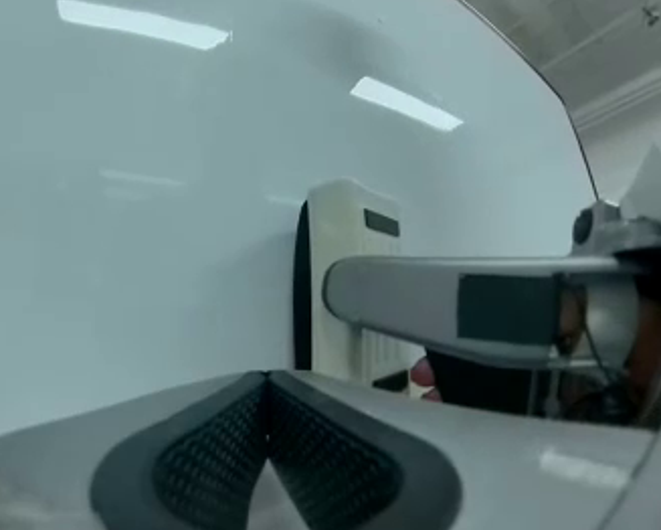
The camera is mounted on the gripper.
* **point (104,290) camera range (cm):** 13.7
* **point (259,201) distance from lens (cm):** 19.4
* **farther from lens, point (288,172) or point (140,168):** point (288,172)
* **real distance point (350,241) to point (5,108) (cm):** 21.6
